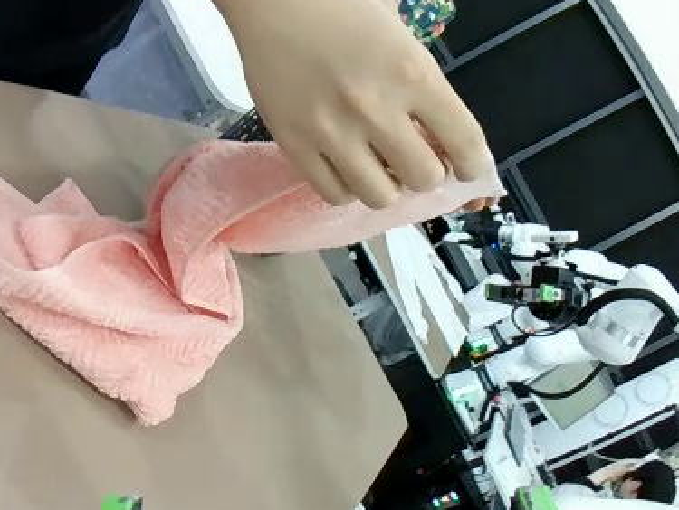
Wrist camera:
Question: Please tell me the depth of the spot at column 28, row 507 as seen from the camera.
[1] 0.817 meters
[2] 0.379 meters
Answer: 2

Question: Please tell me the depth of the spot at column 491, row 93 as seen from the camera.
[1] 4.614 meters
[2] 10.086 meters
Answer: 1

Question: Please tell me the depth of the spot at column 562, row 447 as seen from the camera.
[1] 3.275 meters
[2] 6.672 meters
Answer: 1

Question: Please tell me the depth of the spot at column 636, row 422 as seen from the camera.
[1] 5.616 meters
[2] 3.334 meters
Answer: 2

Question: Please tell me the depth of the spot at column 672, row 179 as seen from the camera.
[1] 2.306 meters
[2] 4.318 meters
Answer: 2

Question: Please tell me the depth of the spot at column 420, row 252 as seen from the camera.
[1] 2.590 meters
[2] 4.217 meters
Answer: 1

